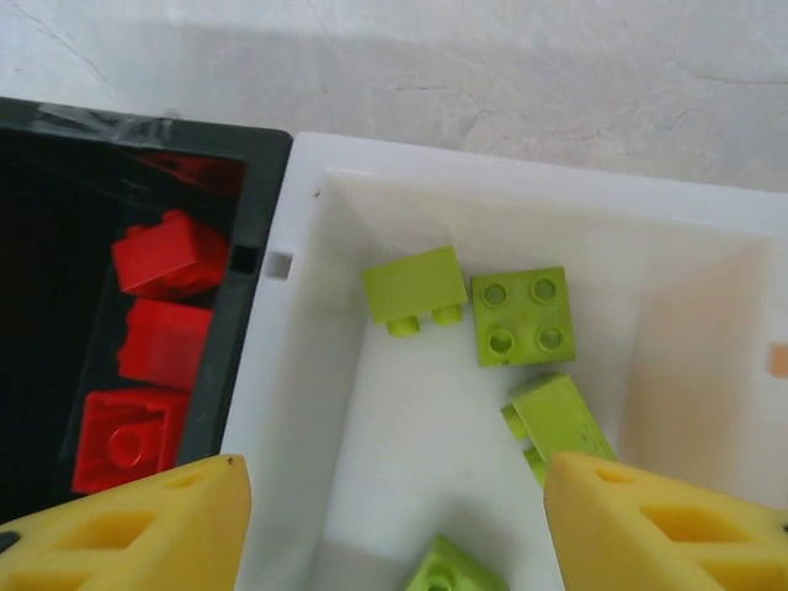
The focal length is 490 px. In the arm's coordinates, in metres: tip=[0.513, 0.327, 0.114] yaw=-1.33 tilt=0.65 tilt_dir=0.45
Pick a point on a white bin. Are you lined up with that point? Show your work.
White bin: at (373, 437)
Where the gripper would land if it went straight down: (432, 432)
Offset right in the image ≈ -0.022 m
Offset up in the image ≈ -0.002 m
Image right, in the arm's axes = (cos(yaw), sin(yaw)) = (cos(-1.33), sin(-1.33)) = (0.238, -0.971)
Image up, in the arm's axes = (-sin(yaw), cos(yaw)) = (0.971, 0.238)
Move = offset right × image right + offset up × image up = -0.022 × (0.238, -0.971) + (-0.002) × (0.971, 0.238) = (-0.007, 0.021) m
Target = tip + move = (0.513, 0.327) + (-0.007, 0.021) = (0.506, 0.348) m
Distance to move = √((-0.007)² + 0.021²) = 0.022 m
Lined up (within 0.02 m)? 0.022 ≥ 0.02, so no
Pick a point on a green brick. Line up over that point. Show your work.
Green brick: at (521, 308)
Where the gripper would land if it went straight down: (432, 432)
Offset right in the image ≈ 0.032 m
Offset up in the image ≈ 0.043 m
Image right, in the arm's axes = (cos(yaw), sin(yaw)) = (cos(-1.33), sin(-1.33)) = (0.238, -0.971)
Image up, in the arm's axes = (-sin(yaw), cos(yaw)) = (0.971, 0.238)
Move = offset right × image right + offset up × image up = 0.032 × (0.238, -0.971) + 0.043 × (0.971, 0.238) = (0.049, -0.021) m
Target = tip + move = (0.513, 0.327) + (0.049, -0.021) = (0.562, 0.306) m
Distance to move = √(0.049² + (-0.021)²) = 0.053 m
Already lined up (within 0.02 m)? 0.053 ≥ 0.02, so no
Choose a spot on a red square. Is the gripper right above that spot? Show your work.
Red square: at (174, 259)
Where the gripper would land if it went straight down: (432, 432)
Offset right in the image ≈ -0.090 m
Offset up in the image ≈ 0.063 m
Image right, in the arm's axes = (cos(yaw), sin(yaw)) = (cos(-1.33), sin(-1.33)) = (0.238, -0.971)
Image up, in the arm's axes = (-sin(yaw), cos(yaw)) = (0.971, 0.238)
Move = offset right × image right + offset up × image up = -0.090 × (0.238, -0.971) + 0.063 × (0.971, 0.238) = (0.040, 0.102) m
Target = tip + move = (0.513, 0.327) + (0.040, 0.102) = (0.553, 0.429) m
Distance to move = √(0.040² + 0.102²) = 0.110 m
Lined up (within 0.02 m)? 0.110 ≥ 0.02, so no
